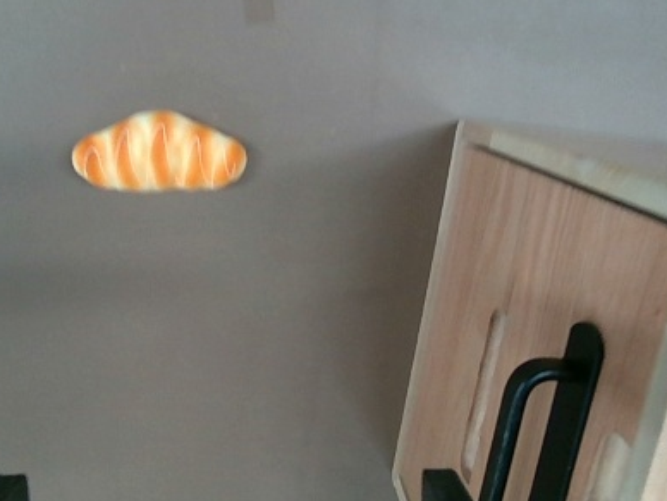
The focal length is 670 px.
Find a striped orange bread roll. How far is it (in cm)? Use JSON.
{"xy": [160, 152], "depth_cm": 51.5}
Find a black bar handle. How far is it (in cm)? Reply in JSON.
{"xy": [564, 439], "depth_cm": 32.5}
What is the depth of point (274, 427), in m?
0.614
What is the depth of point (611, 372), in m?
0.298
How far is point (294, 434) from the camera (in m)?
0.617
